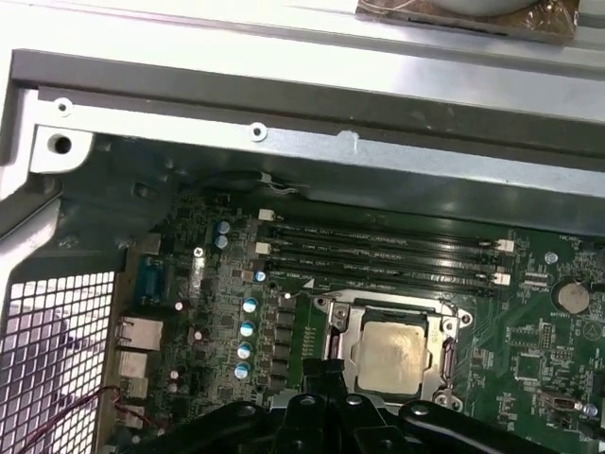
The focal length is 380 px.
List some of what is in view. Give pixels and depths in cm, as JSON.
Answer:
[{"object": "case wall", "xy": [312, 156], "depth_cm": 9.4}]

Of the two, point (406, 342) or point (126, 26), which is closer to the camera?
point (406, 342)

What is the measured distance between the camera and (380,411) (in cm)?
11.0

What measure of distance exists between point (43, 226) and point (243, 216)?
0.140 metres

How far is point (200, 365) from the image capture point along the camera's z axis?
0.782ft

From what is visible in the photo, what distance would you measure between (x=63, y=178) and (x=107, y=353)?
0.132m

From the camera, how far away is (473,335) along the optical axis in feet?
0.790

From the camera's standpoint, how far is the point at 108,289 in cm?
19.9

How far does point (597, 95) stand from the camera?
0.272m

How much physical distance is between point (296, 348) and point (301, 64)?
198 millimetres

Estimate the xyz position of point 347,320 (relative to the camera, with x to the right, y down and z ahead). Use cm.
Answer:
(3.0, 5.6, 23.6)

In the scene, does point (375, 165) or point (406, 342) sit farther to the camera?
point (406, 342)

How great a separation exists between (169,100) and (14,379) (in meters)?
0.121

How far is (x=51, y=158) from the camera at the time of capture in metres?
0.095

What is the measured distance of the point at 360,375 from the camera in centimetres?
23.2

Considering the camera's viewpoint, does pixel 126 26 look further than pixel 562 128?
Yes

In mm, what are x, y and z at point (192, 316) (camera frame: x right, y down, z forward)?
(-69, 54, 239)

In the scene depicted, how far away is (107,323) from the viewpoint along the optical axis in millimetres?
202
